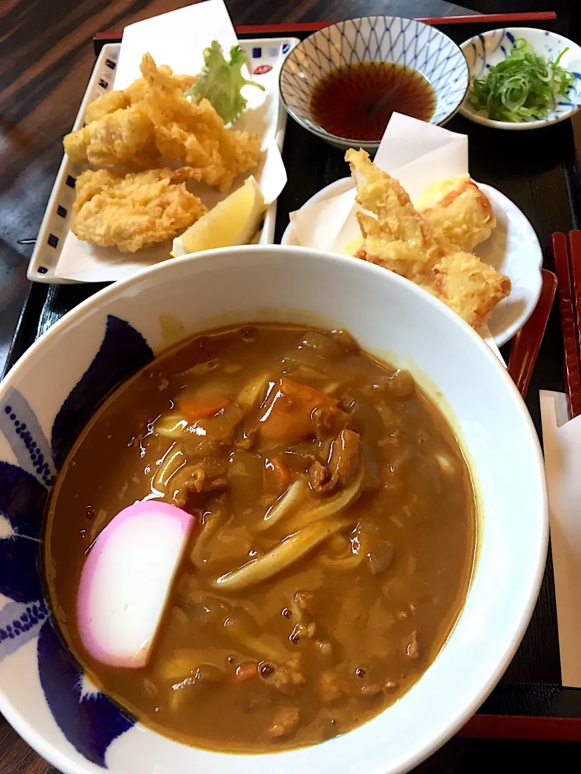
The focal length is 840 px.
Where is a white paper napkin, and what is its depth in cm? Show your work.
Location: (403, 164)
Edge pixels: (304, 245), (457, 134)
Size in pixels = √((457 - 304)² + (245 - 134)²) = 189 px
Physical size ≈ 10.4 cm
Distance = focal length × physical size / size in pixels = 840 × 10.4 / 189 = 46.2 cm
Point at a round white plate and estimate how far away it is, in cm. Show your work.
Location: (494, 251)
Edge pixels: (322, 188), (541, 282)
Size in pixels = √((541 - 322)² + (282 - 188)²) = 238 px
Physical size ≈ 12.4 cm
Distance = focal length × physical size / size in pixels = 840 × 12.4 / 238 = 43.8 cm
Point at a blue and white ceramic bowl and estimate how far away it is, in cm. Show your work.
Location: (373, 49)
Edge pixels: (281, 75), (462, 57)
Size in pixels = √((462 - 281)² + (75 - 57)²) = 182 px
Physical size ≈ 11.3 cm
Distance = focal length × physical size / size in pixels = 840 × 11.3 / 182 = 52.2 cm
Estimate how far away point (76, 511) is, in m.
0.337
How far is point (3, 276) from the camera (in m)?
0.475
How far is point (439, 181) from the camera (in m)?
0.453
